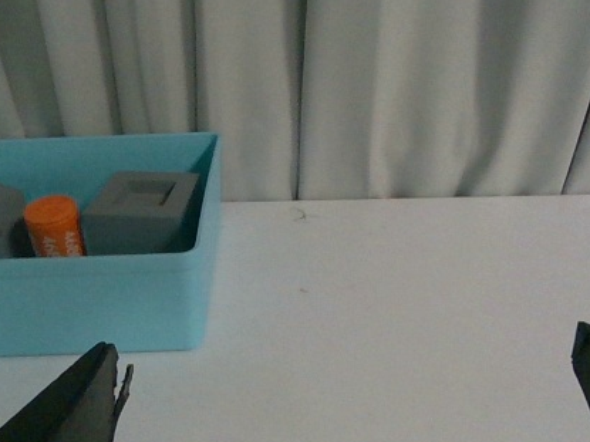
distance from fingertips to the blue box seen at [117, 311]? roughly 37.8 centimetres
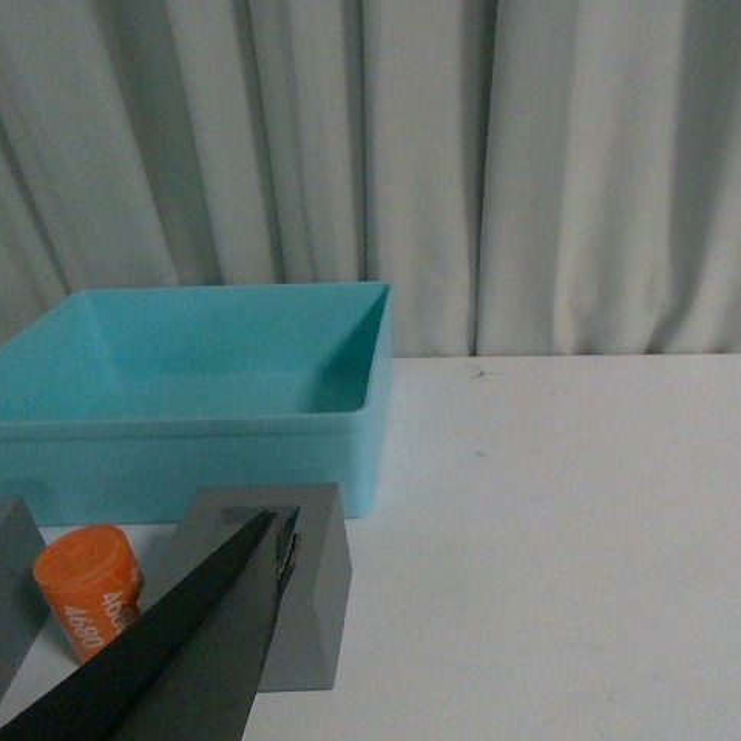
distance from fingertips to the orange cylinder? roughly 31.8 centimetres
